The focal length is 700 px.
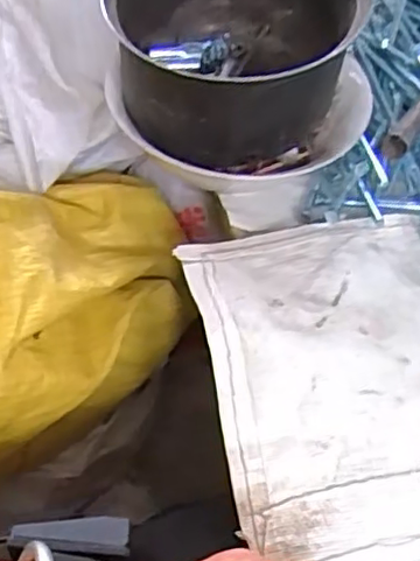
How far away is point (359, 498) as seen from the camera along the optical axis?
403 millimetres

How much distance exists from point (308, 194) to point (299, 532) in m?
0.29

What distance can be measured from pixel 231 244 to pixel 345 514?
217 mm

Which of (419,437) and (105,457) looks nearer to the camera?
(419,437)

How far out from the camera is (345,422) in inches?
16.89

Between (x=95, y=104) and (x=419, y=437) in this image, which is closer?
(x=419, y=437)

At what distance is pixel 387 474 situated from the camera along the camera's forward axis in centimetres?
41.9

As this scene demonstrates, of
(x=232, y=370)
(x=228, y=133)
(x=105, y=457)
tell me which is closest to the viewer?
(x=232, y=370)

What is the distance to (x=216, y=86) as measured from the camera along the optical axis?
454mm

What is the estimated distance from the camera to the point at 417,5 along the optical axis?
2.388 feet

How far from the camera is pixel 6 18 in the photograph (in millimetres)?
552

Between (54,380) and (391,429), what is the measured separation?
22.8cm

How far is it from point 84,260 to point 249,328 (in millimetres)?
164

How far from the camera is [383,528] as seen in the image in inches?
15.62

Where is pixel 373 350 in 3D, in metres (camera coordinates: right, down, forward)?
(0.106, 0.048, 0.470)

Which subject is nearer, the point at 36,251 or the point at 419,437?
the point at 419,437

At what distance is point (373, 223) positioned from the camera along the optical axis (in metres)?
0.56

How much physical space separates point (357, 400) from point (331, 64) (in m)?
0.22

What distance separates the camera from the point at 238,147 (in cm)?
50.9

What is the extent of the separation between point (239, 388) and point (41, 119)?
0.28 metres

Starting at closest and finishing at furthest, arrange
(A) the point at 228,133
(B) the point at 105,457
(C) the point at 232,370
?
(C) the point at 232,370, (A) the point at 228,133, (B) the point at 105,457

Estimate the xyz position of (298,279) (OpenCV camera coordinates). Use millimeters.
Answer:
(61, 2, 509)

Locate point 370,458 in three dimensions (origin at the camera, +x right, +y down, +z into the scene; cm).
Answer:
(9.5, 10.8, 42.0)
